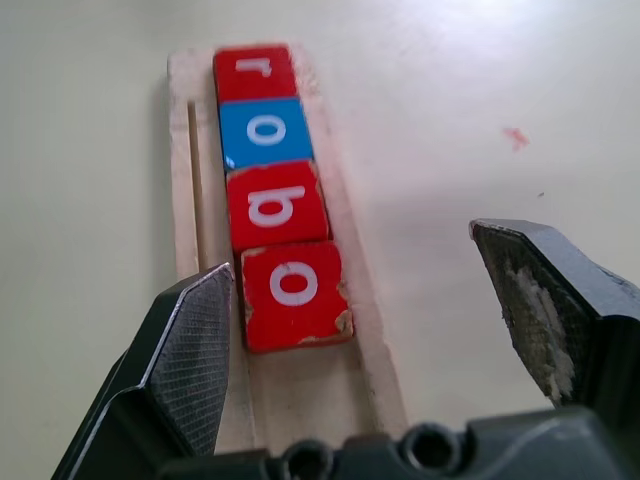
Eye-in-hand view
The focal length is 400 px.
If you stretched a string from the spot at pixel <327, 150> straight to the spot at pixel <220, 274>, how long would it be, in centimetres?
8.0
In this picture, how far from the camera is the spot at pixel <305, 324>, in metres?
0.117
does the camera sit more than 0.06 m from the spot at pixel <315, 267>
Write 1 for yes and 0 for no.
1
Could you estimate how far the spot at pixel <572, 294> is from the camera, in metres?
0.064
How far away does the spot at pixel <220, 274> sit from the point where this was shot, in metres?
0.097
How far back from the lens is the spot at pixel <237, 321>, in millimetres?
124
